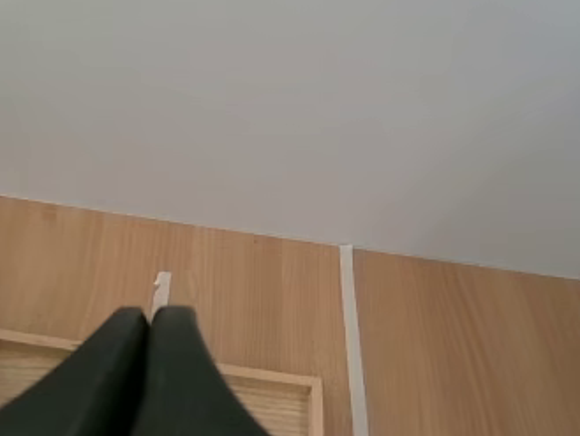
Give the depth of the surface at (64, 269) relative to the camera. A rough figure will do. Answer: I'd say 57 cm.
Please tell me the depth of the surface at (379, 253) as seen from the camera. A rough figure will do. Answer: Close to 66 cm.
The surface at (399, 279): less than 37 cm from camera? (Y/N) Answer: N
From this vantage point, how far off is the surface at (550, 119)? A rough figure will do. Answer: Roughly 54 cm.
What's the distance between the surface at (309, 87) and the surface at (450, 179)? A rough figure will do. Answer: I get 16 cm.
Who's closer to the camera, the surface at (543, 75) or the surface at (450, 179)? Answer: That's the surface at (543, 75).
